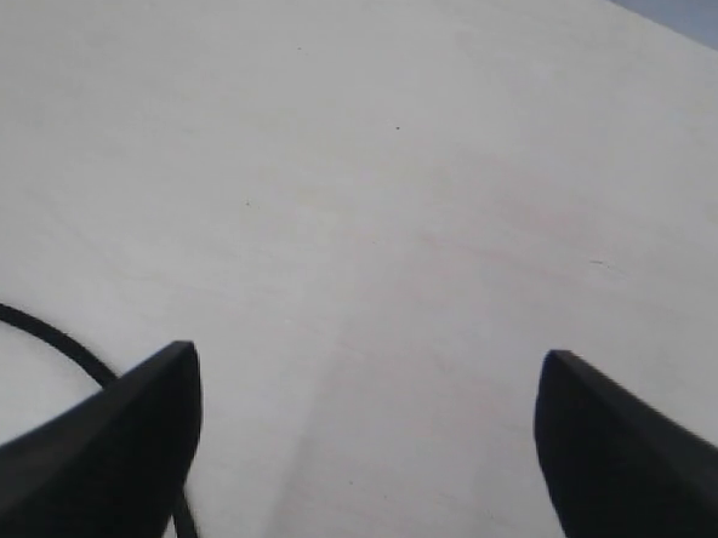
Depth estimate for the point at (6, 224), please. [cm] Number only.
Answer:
25.8
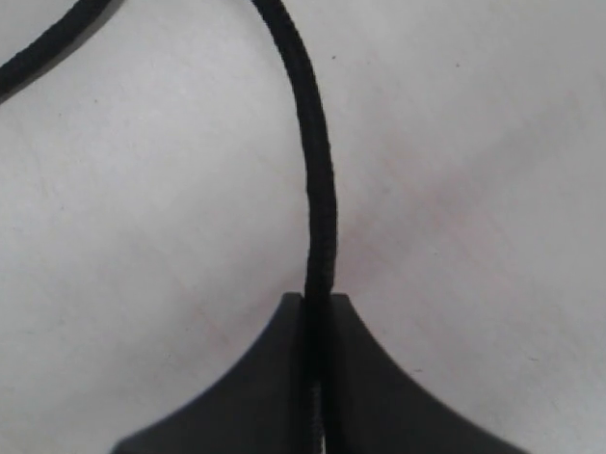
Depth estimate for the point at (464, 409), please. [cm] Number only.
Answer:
17.8
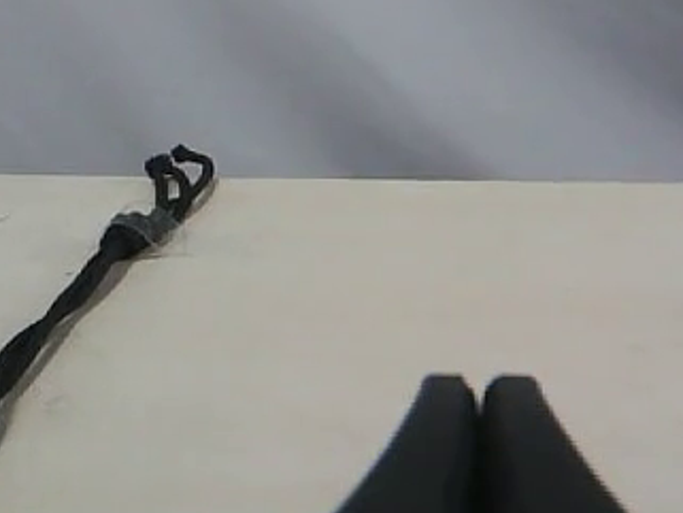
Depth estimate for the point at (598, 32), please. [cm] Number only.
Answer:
91.3
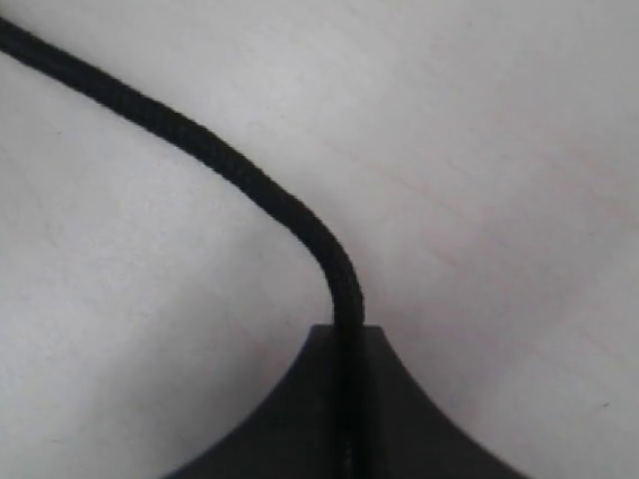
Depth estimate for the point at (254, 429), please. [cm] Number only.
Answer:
7.6
